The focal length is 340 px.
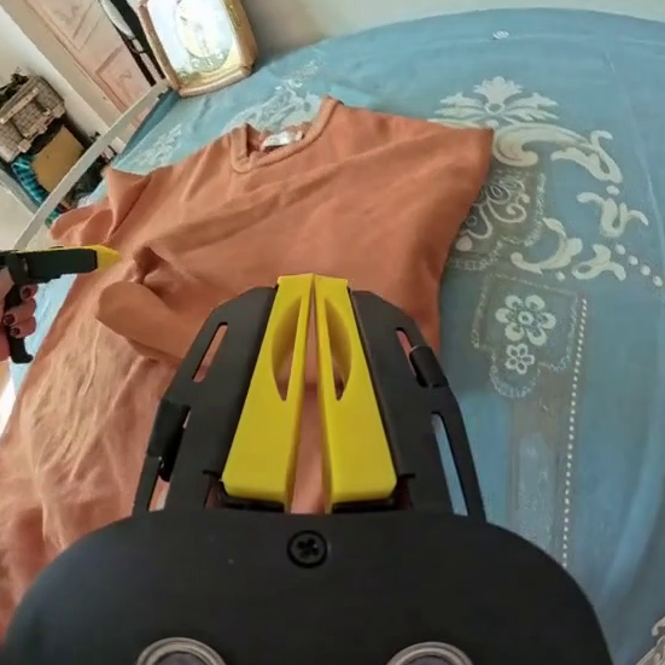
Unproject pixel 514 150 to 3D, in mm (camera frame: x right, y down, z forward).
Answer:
(172, -162, 260)

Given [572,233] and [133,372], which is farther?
[133,372]

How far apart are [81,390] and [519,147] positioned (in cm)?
56.5

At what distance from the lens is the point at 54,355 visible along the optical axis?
43.5 cm

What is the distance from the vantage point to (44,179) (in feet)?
5.037

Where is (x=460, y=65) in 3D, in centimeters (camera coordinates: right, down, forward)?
(17.8, -34.5, 34.5)

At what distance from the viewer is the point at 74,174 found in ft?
2.322

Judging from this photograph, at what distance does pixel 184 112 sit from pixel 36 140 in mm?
1656

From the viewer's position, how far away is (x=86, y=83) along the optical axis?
4.098ft

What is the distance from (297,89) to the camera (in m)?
0.502

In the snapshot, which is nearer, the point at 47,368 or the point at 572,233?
the point at 572,233

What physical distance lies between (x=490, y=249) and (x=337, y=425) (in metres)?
0.213

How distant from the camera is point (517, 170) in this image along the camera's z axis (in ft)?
0.825

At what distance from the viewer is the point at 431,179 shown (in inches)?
9.97

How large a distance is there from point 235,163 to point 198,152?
117 millimetres

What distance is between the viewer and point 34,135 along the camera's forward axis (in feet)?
4.266

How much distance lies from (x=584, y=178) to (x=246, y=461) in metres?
0.312

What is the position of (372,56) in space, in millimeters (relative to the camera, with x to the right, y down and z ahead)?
(75, -462, 454)

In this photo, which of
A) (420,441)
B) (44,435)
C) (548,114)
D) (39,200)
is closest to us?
(420,441)

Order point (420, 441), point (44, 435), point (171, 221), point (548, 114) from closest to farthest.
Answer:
point (420, 441) → point (548, 114) → point (44, 435) → point (171, 221)

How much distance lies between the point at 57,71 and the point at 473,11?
2093mm

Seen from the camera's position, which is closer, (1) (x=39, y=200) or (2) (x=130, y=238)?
(2) (x=130, y=238)

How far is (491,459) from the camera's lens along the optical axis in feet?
0.578
